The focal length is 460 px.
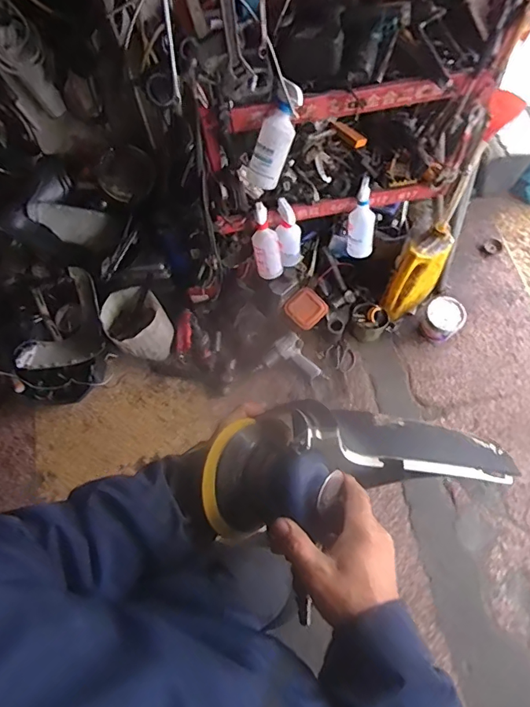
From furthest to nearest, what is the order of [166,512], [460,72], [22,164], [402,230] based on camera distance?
[402,230]
[22,164]
[460,72]
[166,512]

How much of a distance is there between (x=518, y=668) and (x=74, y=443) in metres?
1.43

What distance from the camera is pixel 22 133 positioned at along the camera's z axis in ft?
4.18

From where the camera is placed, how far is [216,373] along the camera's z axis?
157.1 centimetres

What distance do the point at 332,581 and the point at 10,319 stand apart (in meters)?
1.57

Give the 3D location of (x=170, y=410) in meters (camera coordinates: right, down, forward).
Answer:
(-0.318, 0.192, 1.559)

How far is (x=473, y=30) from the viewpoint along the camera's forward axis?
1095 millimetres

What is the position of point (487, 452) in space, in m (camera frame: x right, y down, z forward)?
(0.230, 0.102, 0.479)

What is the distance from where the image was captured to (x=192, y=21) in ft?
2.57

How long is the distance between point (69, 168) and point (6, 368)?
0.68 metres

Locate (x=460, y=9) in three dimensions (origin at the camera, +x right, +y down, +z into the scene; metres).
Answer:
(0.457, -0.803, 1.082)

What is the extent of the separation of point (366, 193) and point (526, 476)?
1004 mm

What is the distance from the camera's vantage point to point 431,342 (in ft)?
5.26

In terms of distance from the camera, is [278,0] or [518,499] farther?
[518,499]

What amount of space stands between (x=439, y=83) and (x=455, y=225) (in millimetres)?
602

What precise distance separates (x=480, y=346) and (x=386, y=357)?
33.6 cm

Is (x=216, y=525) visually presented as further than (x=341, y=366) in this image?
No

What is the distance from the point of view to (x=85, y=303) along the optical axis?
1450 millimetres

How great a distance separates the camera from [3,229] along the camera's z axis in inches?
54.96

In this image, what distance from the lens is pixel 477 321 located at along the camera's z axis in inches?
64.57

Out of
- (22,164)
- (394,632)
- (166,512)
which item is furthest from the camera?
(22,164)

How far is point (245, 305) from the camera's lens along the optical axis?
1.56 metres

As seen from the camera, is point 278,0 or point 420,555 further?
point 420,555
